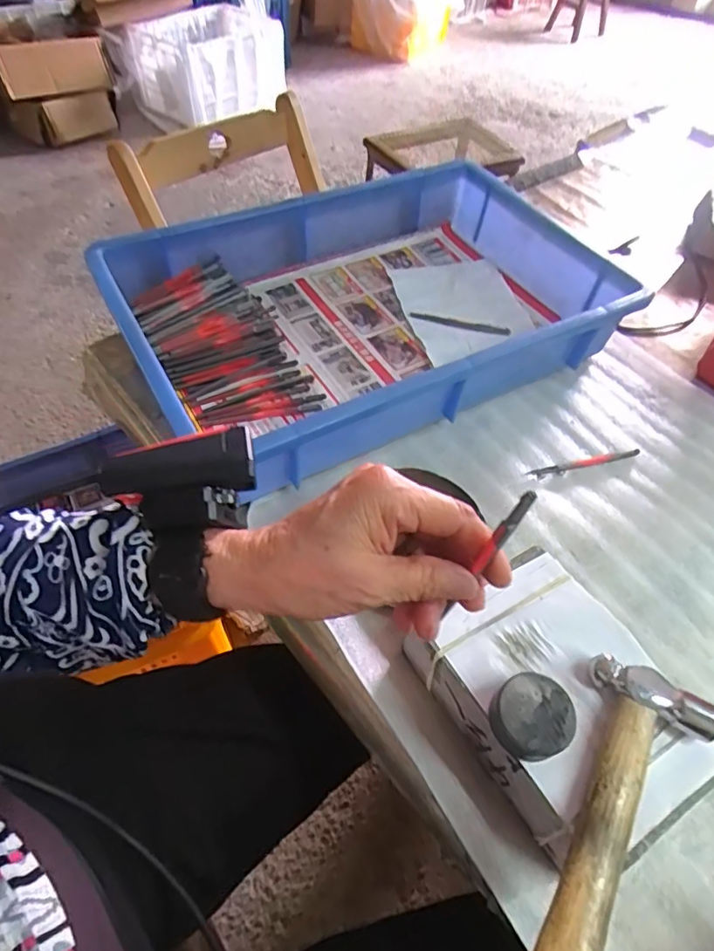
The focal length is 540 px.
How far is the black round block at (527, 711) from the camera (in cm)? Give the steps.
Endpoints: (532, 671), (532, 762)
Actual size: about 4.5 cm
Size in the image = 762 - 671 = 91 px
Depth = focal length * actual size / size in the image = 540 * 4.5 / 91 = 26.7 cm
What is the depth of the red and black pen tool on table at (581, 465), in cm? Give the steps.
Endpoints: (526, 476), (640, 452)
Actual size: about 9.9 cm
Size in the image = sqrt((640 - 526)^2 + (476 - 452)^2) = 116 px
Depth = focal length * actual size / size in the image = 540 * 9.9 / 116 = 46.1 cm
